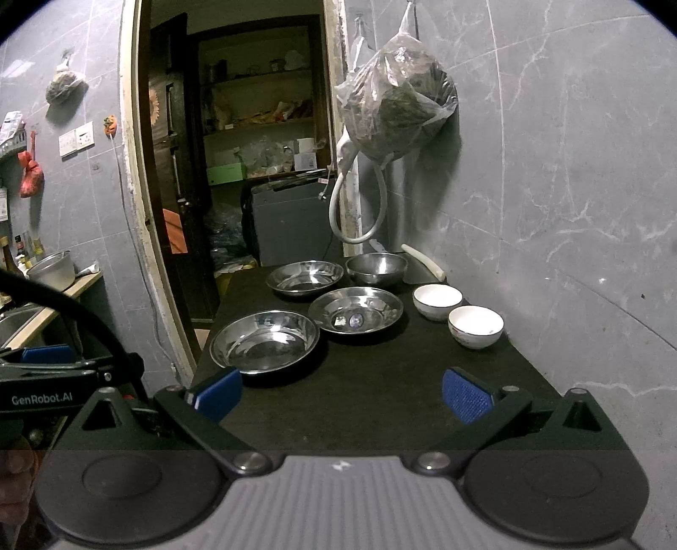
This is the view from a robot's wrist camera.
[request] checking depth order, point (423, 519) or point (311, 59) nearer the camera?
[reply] point (423, 519)
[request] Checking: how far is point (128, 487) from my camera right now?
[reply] roughly 3.9 centimeters
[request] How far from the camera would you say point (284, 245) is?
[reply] roughly 136.1 centimeters
